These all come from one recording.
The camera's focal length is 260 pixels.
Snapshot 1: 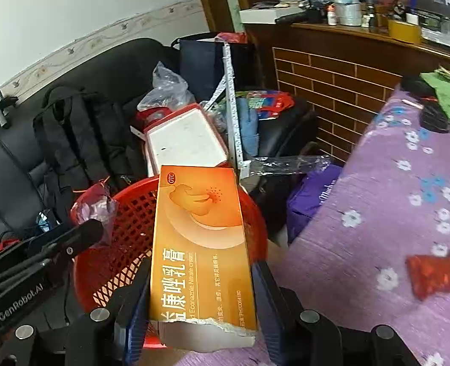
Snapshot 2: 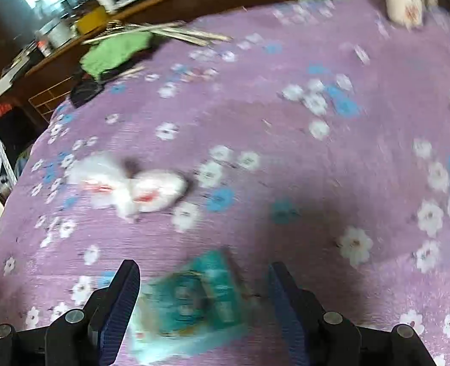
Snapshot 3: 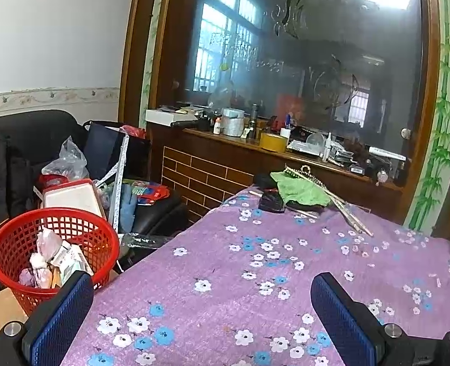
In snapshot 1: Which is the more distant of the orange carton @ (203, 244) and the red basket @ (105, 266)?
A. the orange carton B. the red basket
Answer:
B
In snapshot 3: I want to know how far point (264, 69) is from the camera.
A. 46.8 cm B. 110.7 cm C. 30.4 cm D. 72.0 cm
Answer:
B
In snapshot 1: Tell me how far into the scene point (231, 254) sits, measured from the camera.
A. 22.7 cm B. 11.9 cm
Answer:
B
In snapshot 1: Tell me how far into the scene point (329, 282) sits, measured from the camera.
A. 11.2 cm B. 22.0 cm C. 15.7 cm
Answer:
B
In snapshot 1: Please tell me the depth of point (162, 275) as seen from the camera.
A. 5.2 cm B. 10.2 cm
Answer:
B
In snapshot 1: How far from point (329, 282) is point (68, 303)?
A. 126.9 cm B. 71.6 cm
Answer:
B
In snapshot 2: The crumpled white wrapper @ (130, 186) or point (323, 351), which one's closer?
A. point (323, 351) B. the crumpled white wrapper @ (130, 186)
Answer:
A
